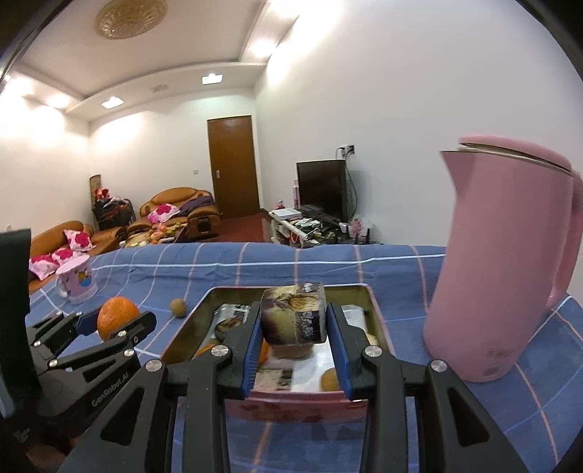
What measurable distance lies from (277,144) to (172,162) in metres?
2.17

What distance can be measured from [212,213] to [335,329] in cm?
342.6

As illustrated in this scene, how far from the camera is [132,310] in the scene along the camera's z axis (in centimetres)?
14.6

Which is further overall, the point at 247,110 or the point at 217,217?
the point at 247,110

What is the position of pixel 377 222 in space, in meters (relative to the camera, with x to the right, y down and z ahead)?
(0.559, -0.187, 1.420)

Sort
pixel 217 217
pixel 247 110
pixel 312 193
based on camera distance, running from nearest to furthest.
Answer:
pixel 312 193
pixel 217 217
pixel 247 110

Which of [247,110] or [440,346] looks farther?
[247,110]

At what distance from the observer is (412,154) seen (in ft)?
3.30

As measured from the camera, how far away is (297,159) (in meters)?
2.49

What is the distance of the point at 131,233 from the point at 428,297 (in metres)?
3.67

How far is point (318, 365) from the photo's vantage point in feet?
0.67

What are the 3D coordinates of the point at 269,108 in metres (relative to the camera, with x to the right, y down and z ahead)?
(-0.394, -2.275, 3.070)

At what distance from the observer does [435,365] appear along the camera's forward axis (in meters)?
0.06

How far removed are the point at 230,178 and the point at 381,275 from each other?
14.330 feet

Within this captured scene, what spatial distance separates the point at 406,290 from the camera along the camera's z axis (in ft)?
0.90

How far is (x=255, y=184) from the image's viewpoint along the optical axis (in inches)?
173.74

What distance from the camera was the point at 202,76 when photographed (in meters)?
2.75

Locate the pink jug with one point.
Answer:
(503, 262)
